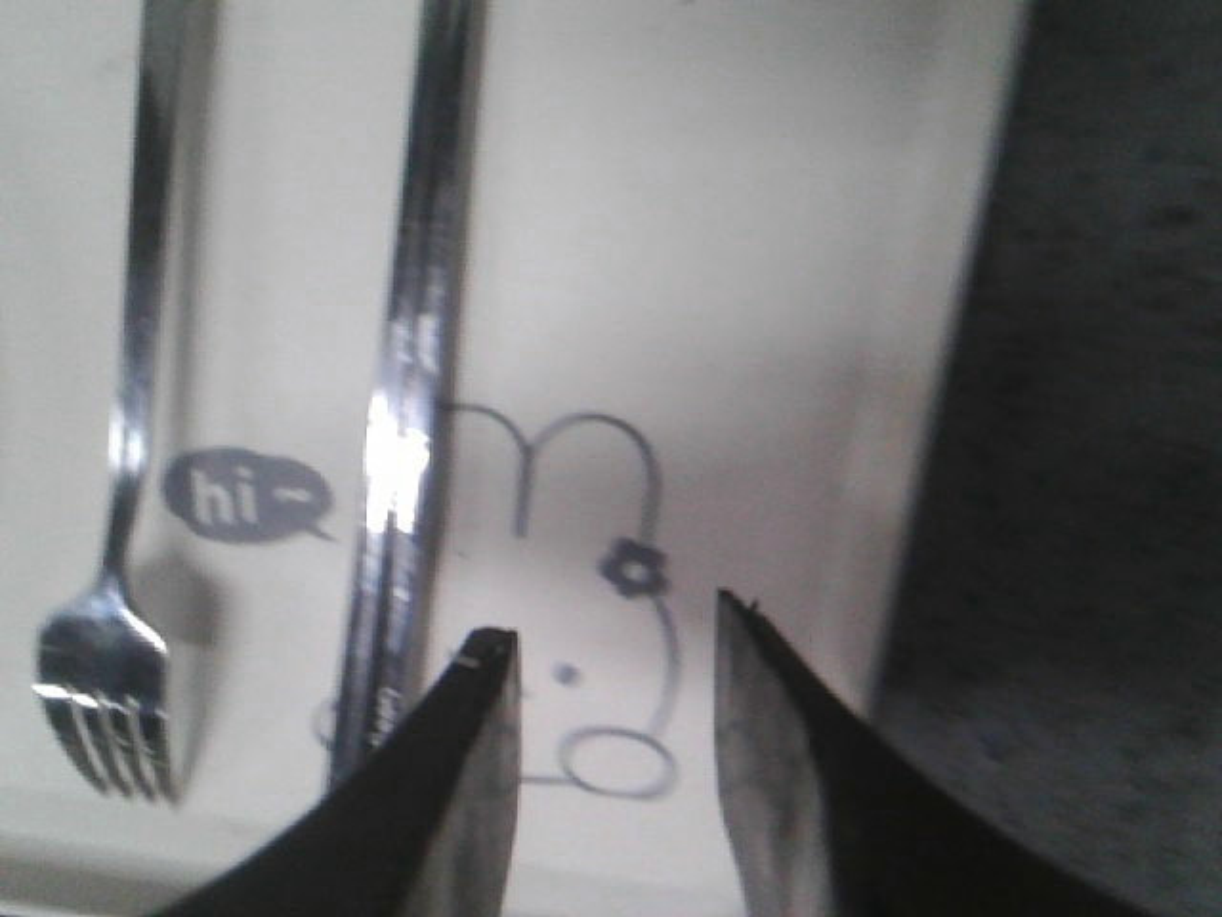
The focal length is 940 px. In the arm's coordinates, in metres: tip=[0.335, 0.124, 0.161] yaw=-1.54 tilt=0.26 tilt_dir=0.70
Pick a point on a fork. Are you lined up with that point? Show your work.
Fork: at (100, 686)
Spot straight below the gripper: (672, 576)
Offset right in the image ≈ -0.098 m
Offset up in the image ≈ -0.016 m
Image right, in the arm's axes = (cos(yaw), sin(yaw)) = (cos(-1.54), sin(-1.54)) = (0.031, -1.000)
Image up, in the arm's axes = (-sin(yaw), cos(yaw)) = (1.000, 0.031)
Move = offset right × image right + offset up × image up = -0.098 × (0.031, -1.000) + (-0.016) × (1.000, 0.031) = (-0.019, 0.098) m
Target = tip + move = (0.335, 0.124) + (-0.019, 0.098) = (0.316, 0.222) m
Length of the move = √((-0.019)² + 0.098²) = 0.100 m
Lined up (within 0.02 m)? 0.100 ≥ 0.02, so no
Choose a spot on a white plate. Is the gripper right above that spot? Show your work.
White plate: at (728, 190)
Spot straight below the gripper: (672, 576)
Offset right in the image ≈ 0.010 m
Offset up in the image ≈ 0.065 m
Image right, in the arm's axes = (cos(yaw), sin(yaw)) = (cos(-1.54), sin(-1.54)) = (0.031, -1.000)
Image up, in the arm's axes = (-sin(yaw), cos(yaw)) = (1.000, 0.031)
Move = offset right × image right + offset up × image up = 0.010 × (0.031, -1.000) + 0.065 × (1.000, 0.031) = (0.065, -0.008) m
Target = tip + move = (0.335, 0.124) + (0.065, -0.008) = (0.400, 0.116) m
Length of the move = √(0.065² + (-0.008)²) = 0.065 m
Lined up (within 0.02 m)? 0.065 ≥ 0.02, so no
